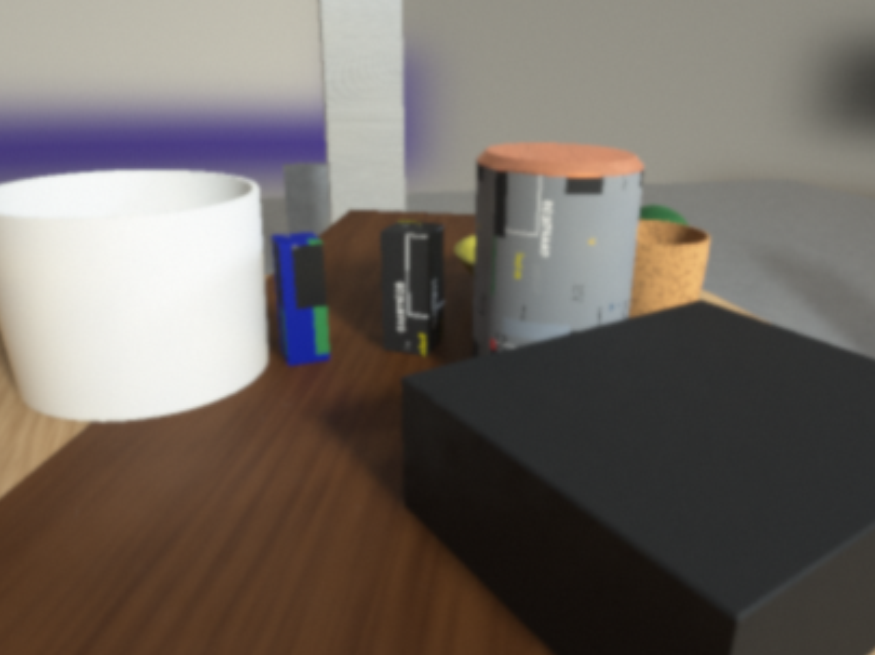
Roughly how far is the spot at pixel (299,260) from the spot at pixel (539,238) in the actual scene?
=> ~12.2 cm.
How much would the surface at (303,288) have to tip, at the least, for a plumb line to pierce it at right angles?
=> ~90 deg.
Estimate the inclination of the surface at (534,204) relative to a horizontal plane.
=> ~90 deg.
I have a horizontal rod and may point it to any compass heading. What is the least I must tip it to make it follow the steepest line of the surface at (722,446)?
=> ~0 deg.
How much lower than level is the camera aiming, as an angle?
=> ~21 deg.
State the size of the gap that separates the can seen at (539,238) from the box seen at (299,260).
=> ~7.4 cm.
